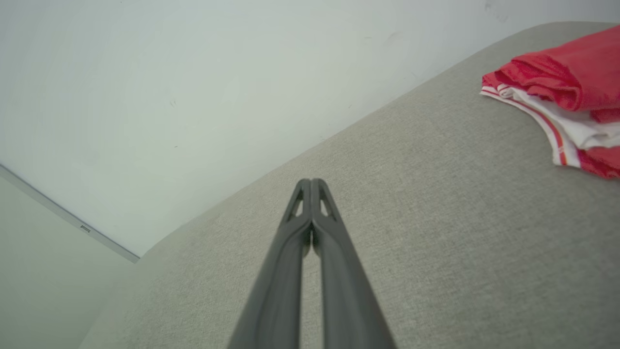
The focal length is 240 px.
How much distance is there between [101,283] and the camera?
0.909 metres

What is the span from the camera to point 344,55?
0.548 metres

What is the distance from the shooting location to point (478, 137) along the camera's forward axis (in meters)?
0.241

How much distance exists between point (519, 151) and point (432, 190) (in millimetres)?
80

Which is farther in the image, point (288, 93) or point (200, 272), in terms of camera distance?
point (288, 93)

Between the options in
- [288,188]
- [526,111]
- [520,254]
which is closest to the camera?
[520,254]

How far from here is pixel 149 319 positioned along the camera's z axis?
14.10 inches

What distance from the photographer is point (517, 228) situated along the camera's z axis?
0.165 m

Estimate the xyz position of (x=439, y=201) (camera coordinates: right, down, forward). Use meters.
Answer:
(0.119, 0.029, 0.214)

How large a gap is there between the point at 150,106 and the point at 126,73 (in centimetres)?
9.7

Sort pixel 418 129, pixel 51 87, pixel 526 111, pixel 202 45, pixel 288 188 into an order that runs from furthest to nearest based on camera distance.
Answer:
1. pixel 51 87
2. pixel 202 45
3. pixel 288 188
4. pixel 418 129
5. pixel 526 111

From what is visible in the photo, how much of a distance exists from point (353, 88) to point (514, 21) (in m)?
0.364

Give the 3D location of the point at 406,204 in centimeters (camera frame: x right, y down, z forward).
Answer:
(9.6, 3.3, 23.1)

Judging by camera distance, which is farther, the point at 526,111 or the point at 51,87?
the point at 51,87

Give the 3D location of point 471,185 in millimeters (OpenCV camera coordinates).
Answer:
(145, 14, 207)

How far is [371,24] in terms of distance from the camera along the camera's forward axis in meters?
0.512

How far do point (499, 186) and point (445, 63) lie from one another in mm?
461

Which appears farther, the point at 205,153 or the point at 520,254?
the point at 205,153

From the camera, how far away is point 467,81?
334 mm

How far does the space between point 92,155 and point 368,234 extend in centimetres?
93.6

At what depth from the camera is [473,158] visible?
22.7 cm

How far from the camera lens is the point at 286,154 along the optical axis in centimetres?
69.6

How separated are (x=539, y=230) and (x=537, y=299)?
4.8cm
